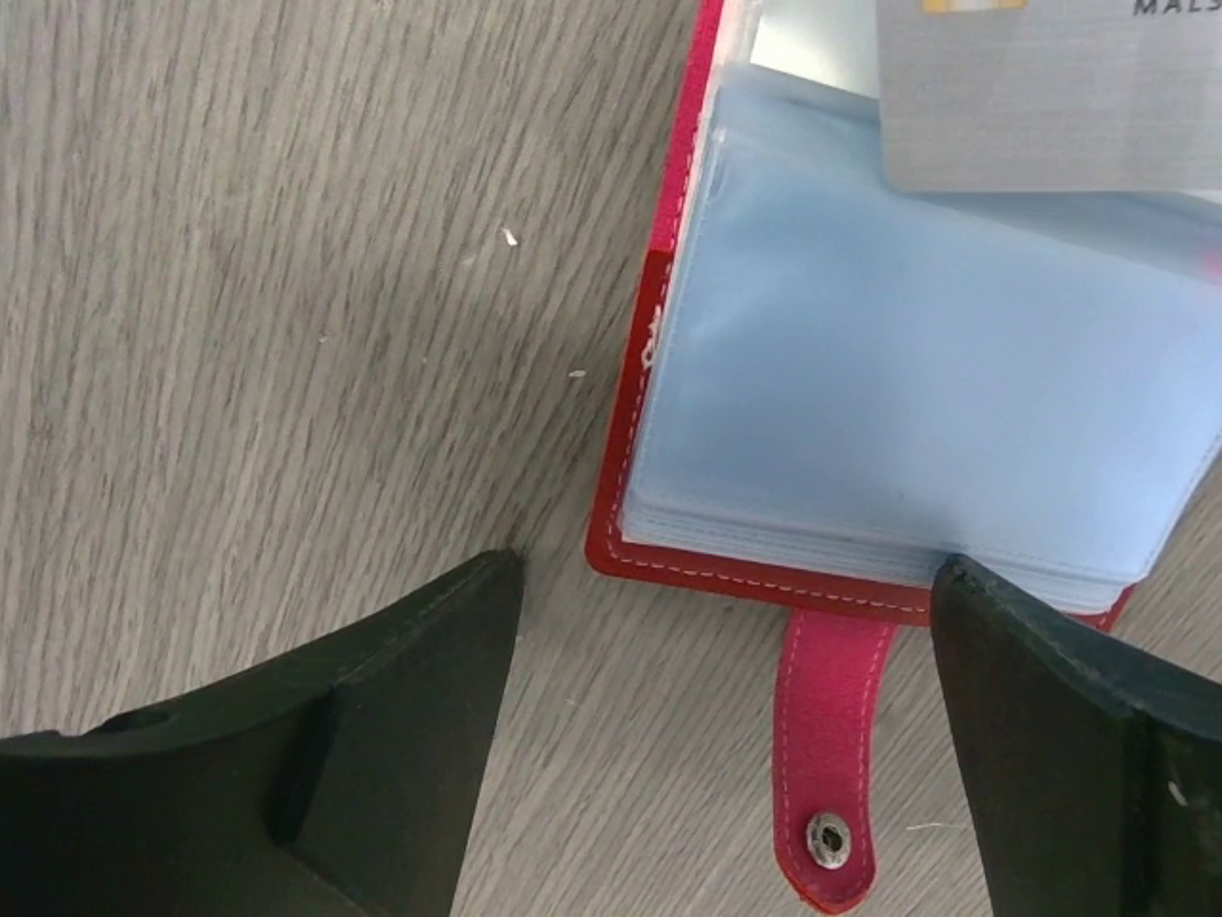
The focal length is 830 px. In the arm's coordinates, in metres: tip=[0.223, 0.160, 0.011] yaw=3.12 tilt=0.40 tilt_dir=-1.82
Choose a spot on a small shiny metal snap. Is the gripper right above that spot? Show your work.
Small shiny metal snap: at (825, 830)
Going straight down, the gripper lands at: (718, 568)
Error right in the image ~ 0.017 m
Error up in the image ~ -0.044 m
Image right, in the arm's axes = (cos(yaw), sin(yaw)) = (cos(3.12), sin(3.12)) = (-1.000, 0.022)
Image up, in the arm's axes = (-sin(yaw), cos(yaw)) = (-0.022, -1.000)
Move = error right * image right + error up * image up = 0.017 * (-1.000, 0.022) + (-0.044) * (-0.022, -1.000) = (-0.016, 0.044) m
New position = tip + move = (0.223, 0.160) + (-0.016, 0.044) = (0.207, 0.204) m
Distance to move = sqrt((-0.016)**2 + 0.044**2) = 0.047 m
Lined up (within 0.02 m)? 0.047 >= 0.02, so no
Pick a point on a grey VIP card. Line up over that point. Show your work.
Grey VIP card: at (1056, 94)
Going straight down, the gripper lands at: (718, 568)
Error right in the image ~ 0.041 m
Error up in the image ~ 0.080 m
Image right, in the arm's axes = (cos(yaw), sin(yaw)) = (cos(3.12), sin(3.12)) = (-1.000, 0.022)
Image up, in the arm's axes = (-sin(yaw), cos(yaw)) = (-0.022, -1.000)
Move = error right * image right + error up * image up = 0.041 * (-1.000, 0.022) + 0.080 * (-0.022, -1.000) = (-0.043, -0.079) m
New position = tip + move = (0.223, 0.160) + (-0.043, -0.079) = (0.180, 0.081) m
Distance to move = sqrt((-0.043)**2 + (-0.079)**2) = 0.090 m
Already lined up (within 0.02 m)? 0.090 >= 0.02, so no
